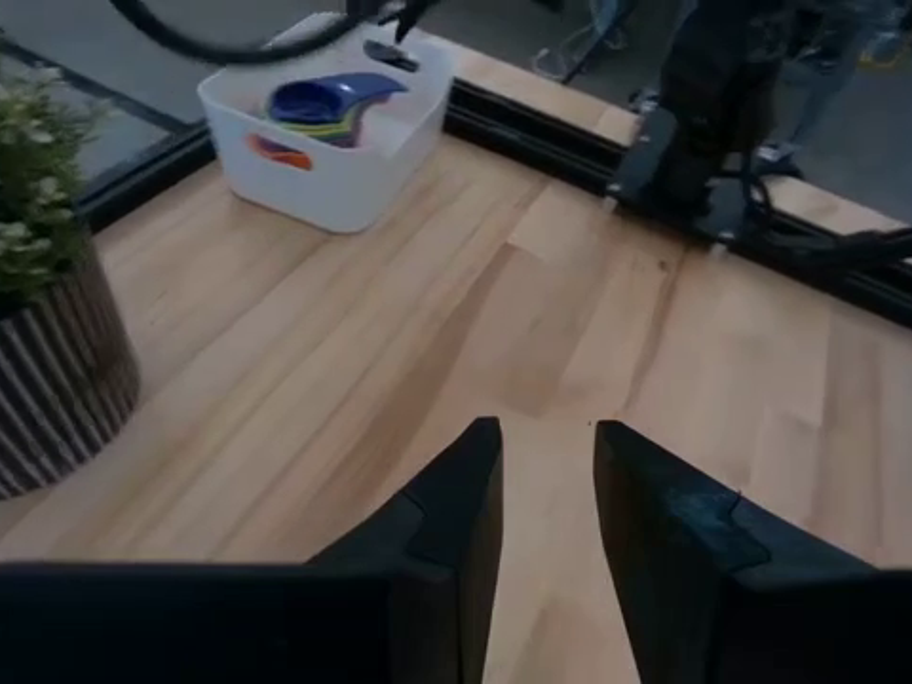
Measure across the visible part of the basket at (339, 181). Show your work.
Real size ≈ 19.7 cm
Edges: (222, 170), (448, 102)
Apparent size = √((448 - 222)² + (170 - 102)²) = 236 px
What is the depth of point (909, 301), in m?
0.547
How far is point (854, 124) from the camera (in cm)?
289.5
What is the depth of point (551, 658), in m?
0.307
